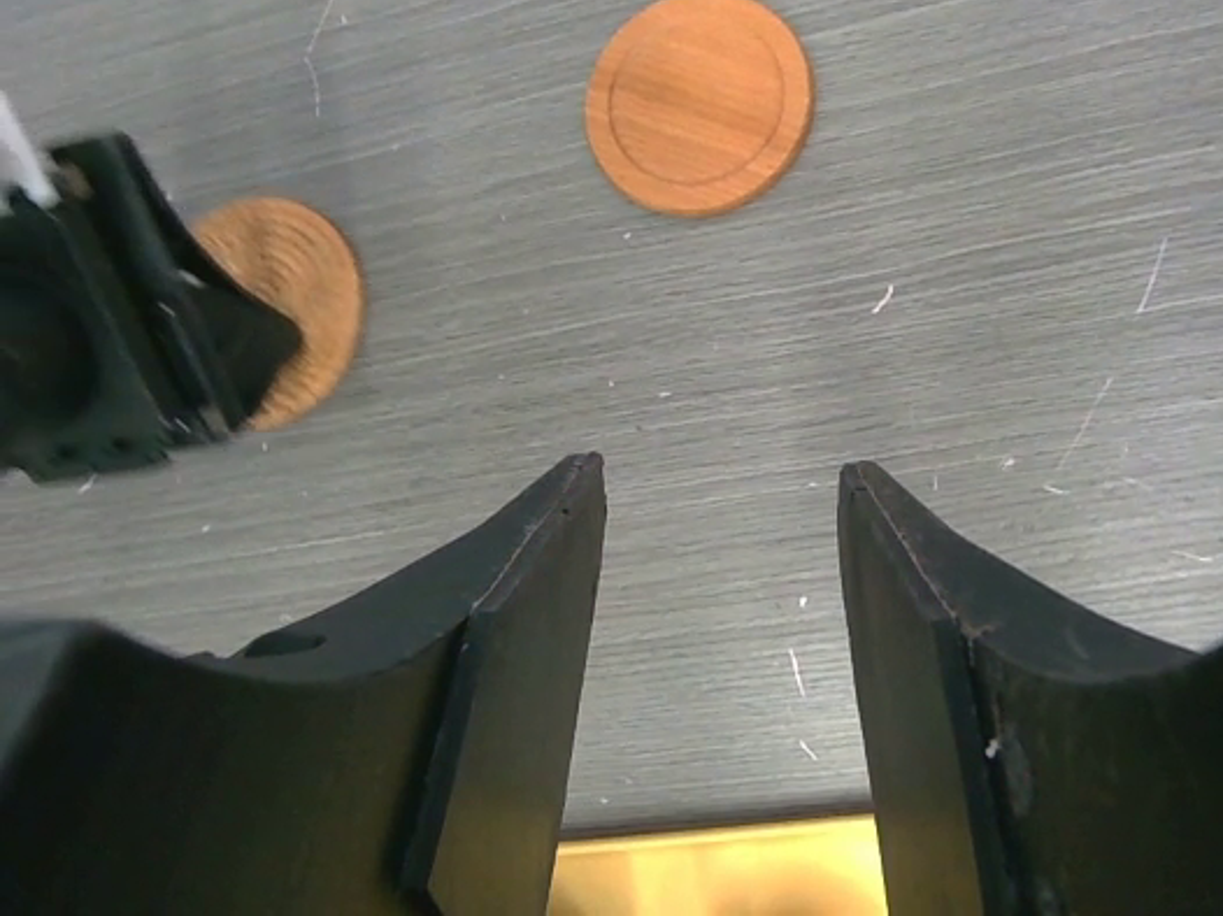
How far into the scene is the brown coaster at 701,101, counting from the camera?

Roughly 35.1 centimetres.

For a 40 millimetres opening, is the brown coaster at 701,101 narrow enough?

nope

